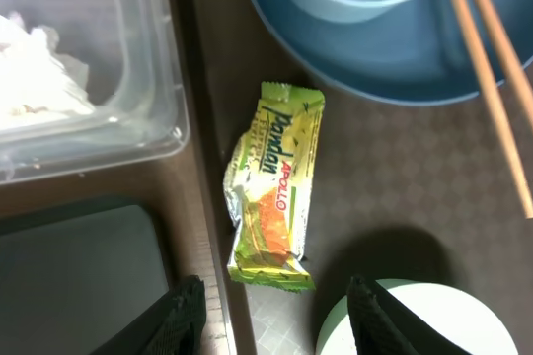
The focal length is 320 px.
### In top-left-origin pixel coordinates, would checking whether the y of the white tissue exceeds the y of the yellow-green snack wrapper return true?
no

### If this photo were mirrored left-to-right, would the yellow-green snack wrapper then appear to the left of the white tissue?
yes

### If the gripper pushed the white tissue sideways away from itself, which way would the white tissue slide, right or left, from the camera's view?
left

